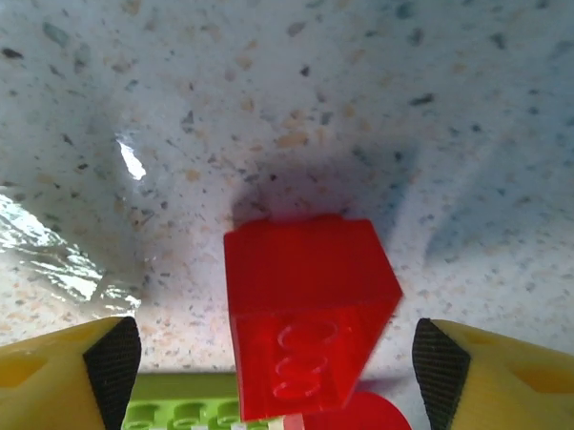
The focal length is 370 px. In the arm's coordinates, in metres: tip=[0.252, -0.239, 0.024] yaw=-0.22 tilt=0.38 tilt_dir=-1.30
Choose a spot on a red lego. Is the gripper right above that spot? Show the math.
Red lego: pixel (312, 284)
Going straight down, the gripper lands at: (275, 336)
Gap right in the picture ≈ 0.005 m
Gap up in the picture ≈ 0.032 m
Picture right, in the arm's axes = (cos(yaw), sin(yaw)) = (cos(-0.22), sin(-0.22)) = (0.976, -0.218)
Picture up, in the arm's axes = (-sin(yaw), cos(yaw)) = (0.218, 0.976)
Move = gap right × picture right + gap up × picture up = 0.005 × (0.976, -0.218) + 0.032 × (0.218, 0.976) = (0.012, 0.030) m
Target = tip + move = (0.252, -0.239) + (0.012, 0.030) = (0.264, -0.209) m
Distance to move = √(0.012² + 0.030²) = 0.032 m
Lined up (within 0.02 m)? 0.032 ≥ 0.02, so no
